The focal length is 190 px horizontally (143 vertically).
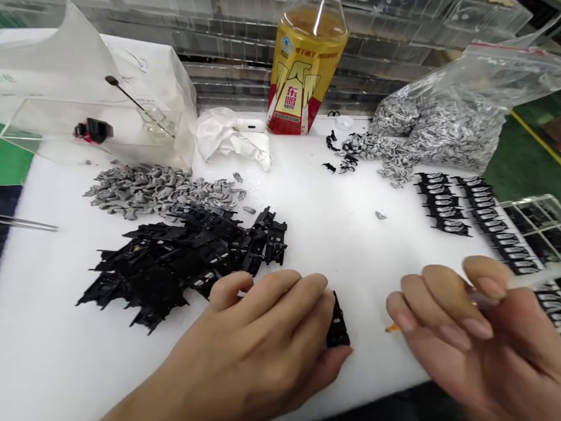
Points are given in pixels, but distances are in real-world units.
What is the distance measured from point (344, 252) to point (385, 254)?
0.167ft

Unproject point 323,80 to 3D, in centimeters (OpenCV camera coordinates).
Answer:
(4.7, -18.4, 20.3)

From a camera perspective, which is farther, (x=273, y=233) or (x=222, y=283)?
(x=273, y=233)

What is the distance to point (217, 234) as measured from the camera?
17.8 cm

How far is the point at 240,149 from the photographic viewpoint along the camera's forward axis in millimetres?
226

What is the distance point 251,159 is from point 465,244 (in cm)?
31.0

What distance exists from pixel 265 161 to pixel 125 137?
0.13 meters

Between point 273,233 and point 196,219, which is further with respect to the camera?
point 273,233

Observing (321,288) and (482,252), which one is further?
(482,252)

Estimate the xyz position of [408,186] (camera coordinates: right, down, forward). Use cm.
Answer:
(18.2, -4.6, 26.0)

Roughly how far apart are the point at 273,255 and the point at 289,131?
0.749ft

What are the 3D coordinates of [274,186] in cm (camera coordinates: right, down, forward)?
(-0.7, -3.9, 23.6)

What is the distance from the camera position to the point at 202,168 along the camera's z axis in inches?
9.15

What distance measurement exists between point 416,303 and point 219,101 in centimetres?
40.6

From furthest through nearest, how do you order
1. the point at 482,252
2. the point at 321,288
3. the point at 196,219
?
the point at 482,252
the point at 196,219
the point at 321,288

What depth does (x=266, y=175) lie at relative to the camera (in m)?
0.24

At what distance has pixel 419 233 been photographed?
0.750ft

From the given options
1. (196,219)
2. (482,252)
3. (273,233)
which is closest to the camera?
(196,219)

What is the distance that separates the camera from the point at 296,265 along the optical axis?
0.20 metres

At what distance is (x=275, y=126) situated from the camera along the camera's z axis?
0.894 ft

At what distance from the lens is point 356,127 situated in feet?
1.06

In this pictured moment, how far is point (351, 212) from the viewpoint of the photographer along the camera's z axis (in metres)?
0.23

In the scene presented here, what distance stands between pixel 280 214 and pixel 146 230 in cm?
13.0
